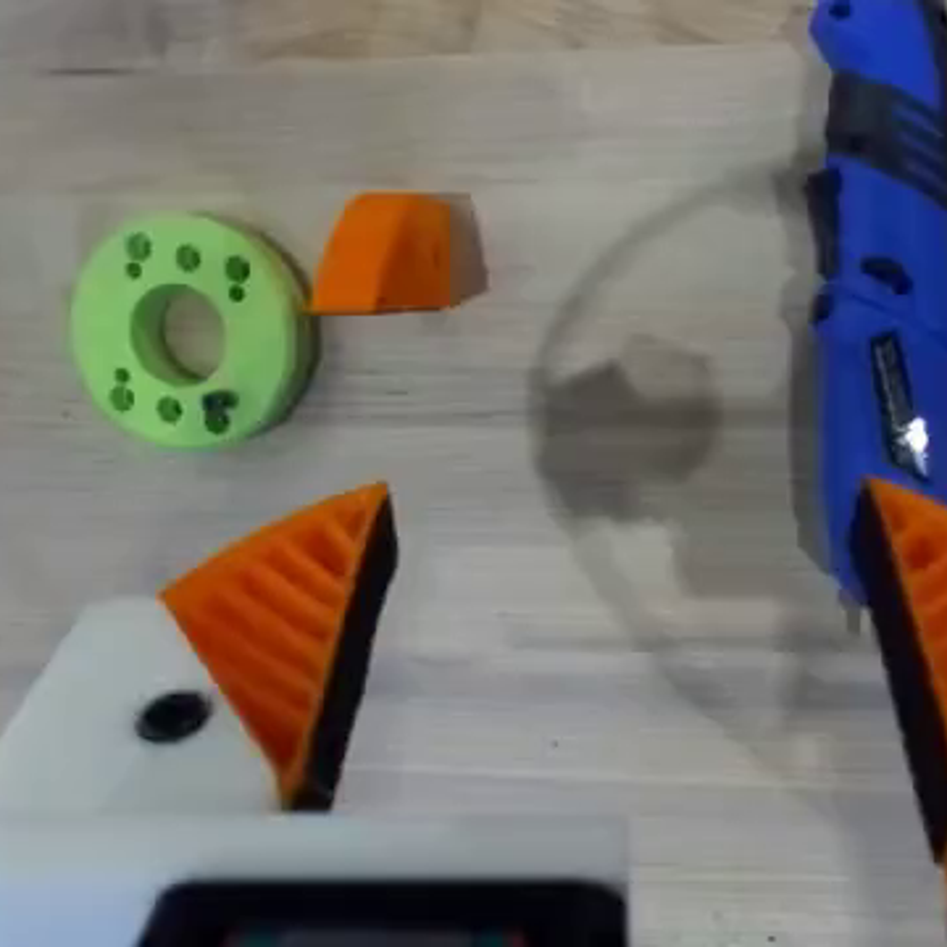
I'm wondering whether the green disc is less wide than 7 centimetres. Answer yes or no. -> No
